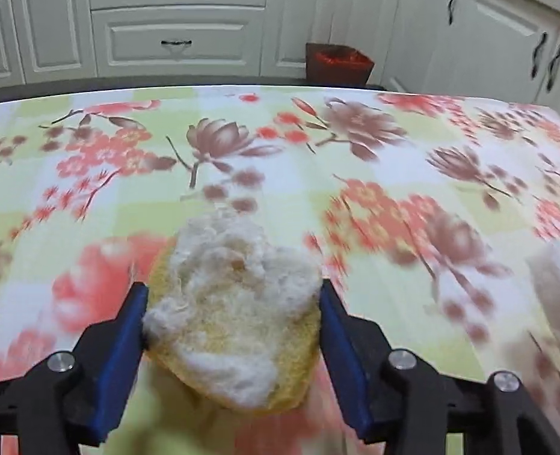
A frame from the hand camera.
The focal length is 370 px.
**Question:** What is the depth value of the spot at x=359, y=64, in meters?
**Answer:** 1.339 m.

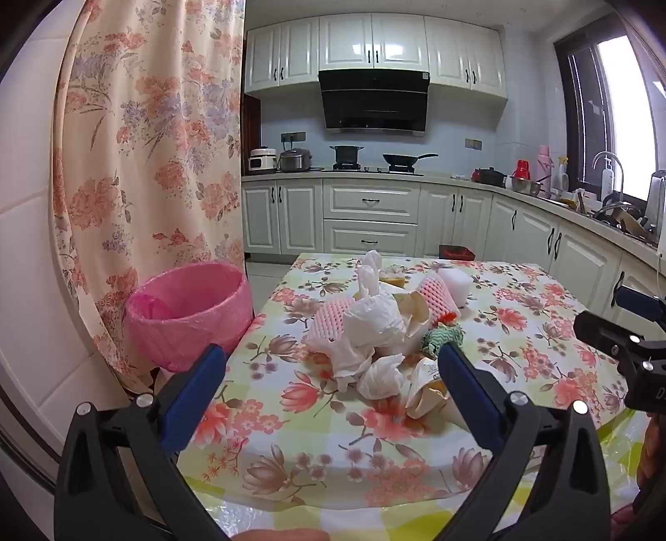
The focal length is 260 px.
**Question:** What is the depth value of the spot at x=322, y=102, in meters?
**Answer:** 2.055 m.

